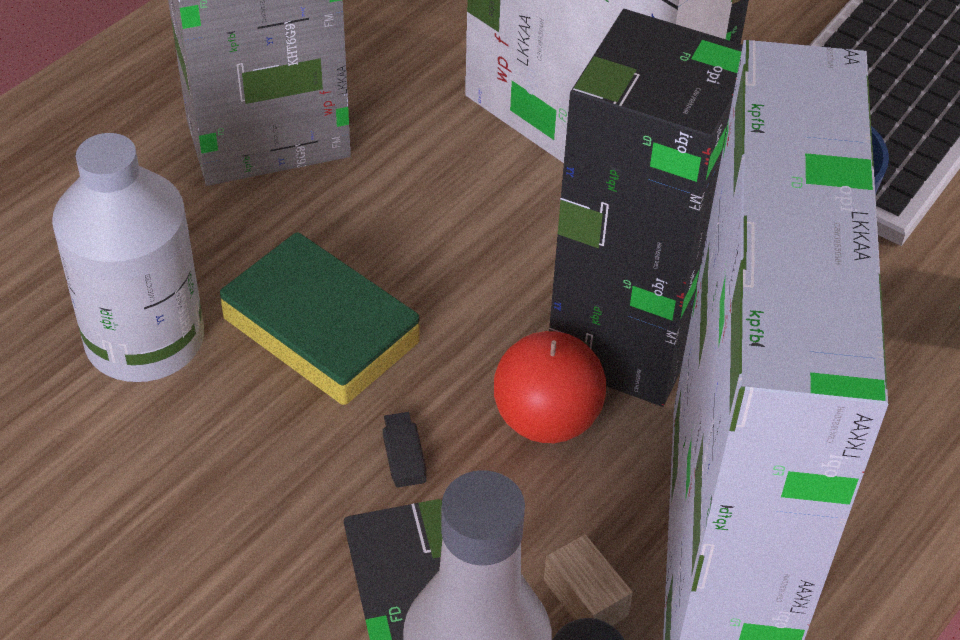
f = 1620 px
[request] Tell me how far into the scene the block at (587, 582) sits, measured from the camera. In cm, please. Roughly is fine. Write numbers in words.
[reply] Eighty centimetres
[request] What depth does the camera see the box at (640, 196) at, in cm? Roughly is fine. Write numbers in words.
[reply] Seventy-nine centimetres
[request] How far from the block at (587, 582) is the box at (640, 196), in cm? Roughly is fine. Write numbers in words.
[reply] Nineteen centimetres
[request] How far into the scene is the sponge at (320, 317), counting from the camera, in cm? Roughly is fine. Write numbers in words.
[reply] Ninety-one centimetres
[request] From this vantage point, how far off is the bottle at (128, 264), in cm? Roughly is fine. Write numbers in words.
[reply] Eighty-three centimetres
